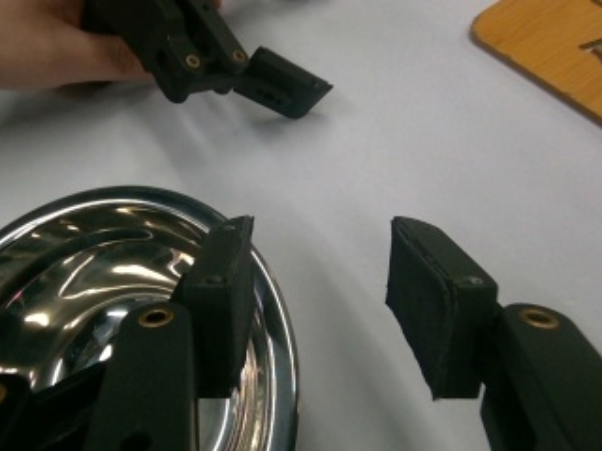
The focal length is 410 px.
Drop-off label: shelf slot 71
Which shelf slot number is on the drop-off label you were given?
Slot 71
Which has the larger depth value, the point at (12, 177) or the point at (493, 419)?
the point at (12, 177)
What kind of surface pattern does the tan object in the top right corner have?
Wood grain with a dark cut-out or marking
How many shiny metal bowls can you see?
There is one shiny metal bowl.
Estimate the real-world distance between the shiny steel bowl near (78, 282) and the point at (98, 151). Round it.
4 inches
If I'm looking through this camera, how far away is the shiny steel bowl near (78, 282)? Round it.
6 inches
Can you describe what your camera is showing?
Two black gripper fingers are open above a white surface, with a shiny metal bowl at the lower left, a hand and another black jointed device at the upper left, and part of a wooden board at the upper right.
